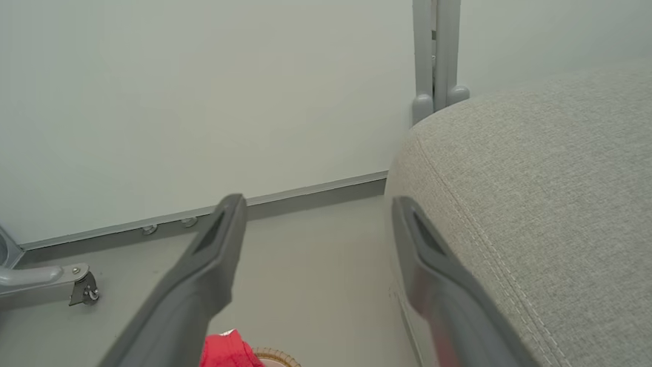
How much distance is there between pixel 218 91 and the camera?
671 millimetres

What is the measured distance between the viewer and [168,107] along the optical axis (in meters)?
0.677

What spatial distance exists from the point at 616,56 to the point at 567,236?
65.5cm

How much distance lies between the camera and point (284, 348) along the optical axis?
58.8 centimetres

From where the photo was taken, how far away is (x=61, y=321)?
0.718 metres

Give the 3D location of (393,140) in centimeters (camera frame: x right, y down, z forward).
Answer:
(13.9, -8.8, 76.2)

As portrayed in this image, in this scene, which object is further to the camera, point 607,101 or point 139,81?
point 139,81

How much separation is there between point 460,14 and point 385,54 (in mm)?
137

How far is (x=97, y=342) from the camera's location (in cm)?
66.1

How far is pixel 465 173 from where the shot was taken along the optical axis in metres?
0.332

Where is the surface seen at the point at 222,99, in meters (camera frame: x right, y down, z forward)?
(-0.194, -0.157, 0.679)

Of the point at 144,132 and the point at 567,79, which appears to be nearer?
the point at 567,79

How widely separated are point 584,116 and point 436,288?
0.334 meters

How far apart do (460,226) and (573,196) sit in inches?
3.18

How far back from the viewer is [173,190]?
2.558ft

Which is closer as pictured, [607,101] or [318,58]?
[607,101]

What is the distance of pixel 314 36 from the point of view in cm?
63.5

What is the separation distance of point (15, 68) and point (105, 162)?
21.9 cm

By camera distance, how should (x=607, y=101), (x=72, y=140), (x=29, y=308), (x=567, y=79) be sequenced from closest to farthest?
(x=607, y=101)
(x=567, y=79)
(x=72, y=140)
(x=29, y=308)

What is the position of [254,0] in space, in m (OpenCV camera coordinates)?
(-0.116, -0.296, 0.596)

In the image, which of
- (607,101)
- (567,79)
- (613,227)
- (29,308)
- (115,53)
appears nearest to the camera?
(613,227)

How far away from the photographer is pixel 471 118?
1.283 ft

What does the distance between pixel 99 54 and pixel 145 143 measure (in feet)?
0.577
